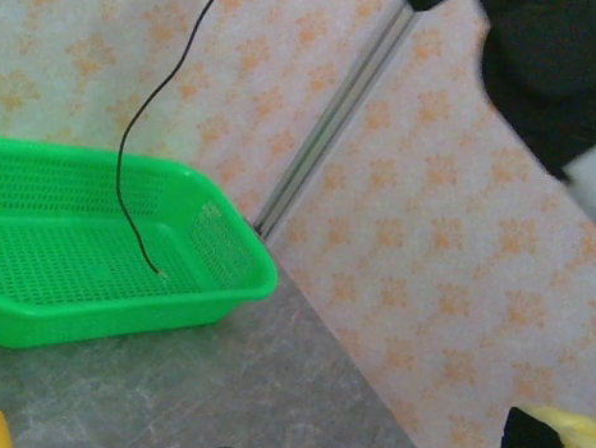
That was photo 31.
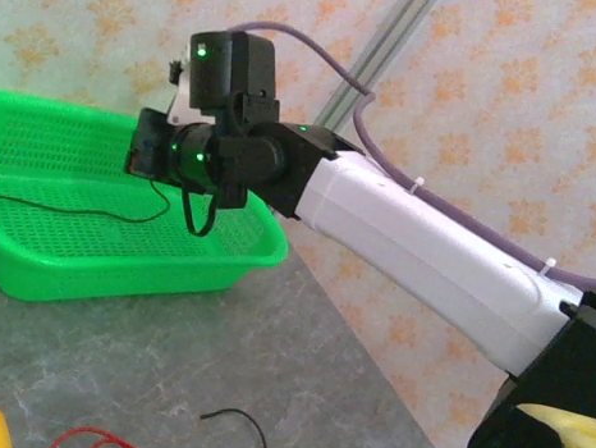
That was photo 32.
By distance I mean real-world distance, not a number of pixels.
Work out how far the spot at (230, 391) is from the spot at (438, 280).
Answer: Approximately 31.2 cm.
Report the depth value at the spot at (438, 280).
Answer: Approximately 32.6 cm.
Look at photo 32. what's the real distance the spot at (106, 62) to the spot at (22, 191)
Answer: Approximately 18.7 cm.
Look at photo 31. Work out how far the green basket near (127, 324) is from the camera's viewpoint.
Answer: Approximately 52.2 cm.
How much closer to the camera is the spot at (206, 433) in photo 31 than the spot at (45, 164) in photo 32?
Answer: 9.1 cm.
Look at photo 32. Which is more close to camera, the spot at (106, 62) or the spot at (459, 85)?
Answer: The spot at (106, 62).
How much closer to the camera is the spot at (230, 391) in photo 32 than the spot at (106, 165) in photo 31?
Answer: 10.4 cm.
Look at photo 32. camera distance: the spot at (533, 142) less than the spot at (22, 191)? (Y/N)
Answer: N.
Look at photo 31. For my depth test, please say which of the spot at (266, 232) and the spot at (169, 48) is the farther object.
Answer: The spot at (266, 232).
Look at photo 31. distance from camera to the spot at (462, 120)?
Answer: Approximately 73.6 cm.
